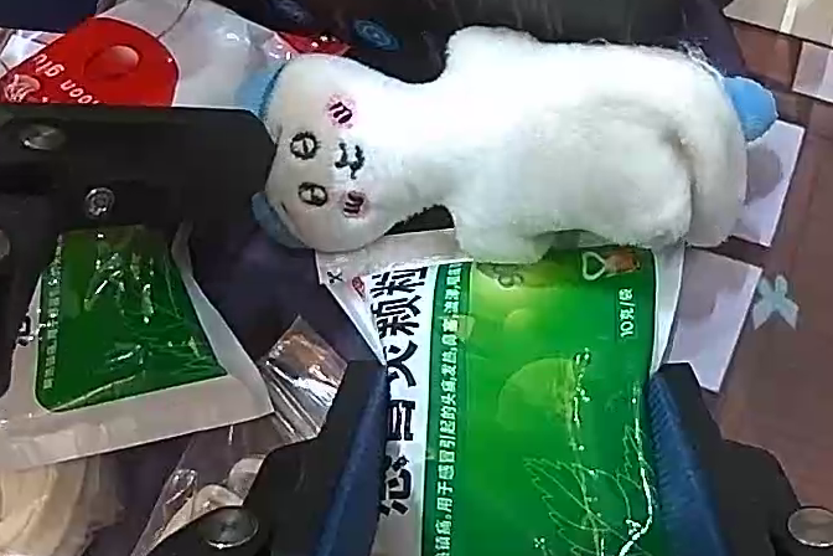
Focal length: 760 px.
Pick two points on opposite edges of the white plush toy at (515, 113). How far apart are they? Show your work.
Physical span ≈ 3.7 cm
Endpoints: (506, 262), (521, 33)
Span in the image = √((521 − 506)² + (262 − 33)²) = 229 px
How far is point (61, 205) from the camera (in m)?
0.087
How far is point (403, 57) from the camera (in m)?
0.148
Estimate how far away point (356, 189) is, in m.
0.123
